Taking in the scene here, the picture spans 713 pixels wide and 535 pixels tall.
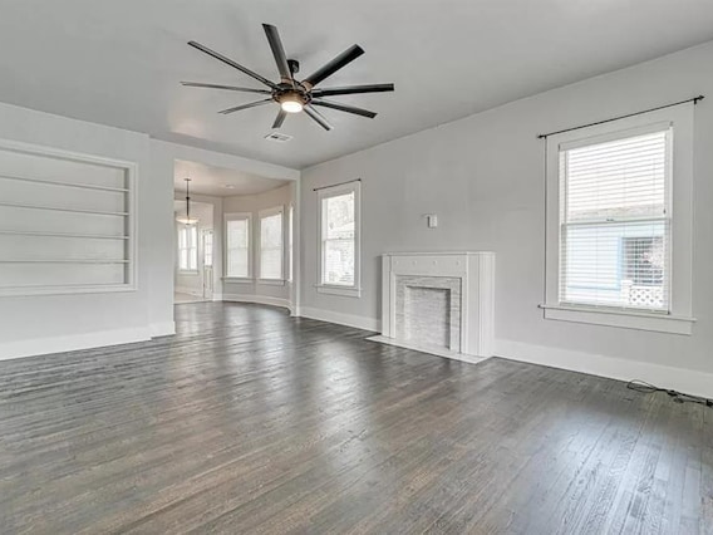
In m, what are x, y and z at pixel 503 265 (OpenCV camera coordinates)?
(1.72, -0.02, 4.24)

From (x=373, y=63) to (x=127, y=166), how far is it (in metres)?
3.91

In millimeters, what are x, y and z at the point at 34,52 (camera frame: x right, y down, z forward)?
(-2735, -1833, 3217)

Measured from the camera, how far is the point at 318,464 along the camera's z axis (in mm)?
2028

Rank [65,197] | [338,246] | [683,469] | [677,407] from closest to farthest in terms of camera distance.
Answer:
[683,469] → [677,407] → [65,197] → [338,246]

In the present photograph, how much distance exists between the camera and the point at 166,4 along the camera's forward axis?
256cm

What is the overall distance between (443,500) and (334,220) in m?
5.45

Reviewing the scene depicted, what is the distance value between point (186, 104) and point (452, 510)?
4.57 metres

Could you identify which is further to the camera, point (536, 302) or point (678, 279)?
point (536, 302)

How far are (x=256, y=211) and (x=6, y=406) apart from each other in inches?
287

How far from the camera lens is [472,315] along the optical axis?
4255 mm

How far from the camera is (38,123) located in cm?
455

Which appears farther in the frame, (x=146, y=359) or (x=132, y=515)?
(x=146, y=359)

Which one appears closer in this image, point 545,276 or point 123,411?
point 123,411

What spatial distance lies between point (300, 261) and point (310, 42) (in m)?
4.78

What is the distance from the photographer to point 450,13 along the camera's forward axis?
261 cm

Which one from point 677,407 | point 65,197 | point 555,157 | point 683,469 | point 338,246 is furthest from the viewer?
point 338,246

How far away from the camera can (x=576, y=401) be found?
2.91 meters

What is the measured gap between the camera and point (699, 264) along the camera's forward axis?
2.98 metres

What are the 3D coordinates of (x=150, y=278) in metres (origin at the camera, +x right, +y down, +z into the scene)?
(-3.03, 0.16, 5.51)

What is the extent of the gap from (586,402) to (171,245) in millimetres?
5524

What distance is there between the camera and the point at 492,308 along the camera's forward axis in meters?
4.30

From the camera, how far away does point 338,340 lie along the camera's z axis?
16.8 feet
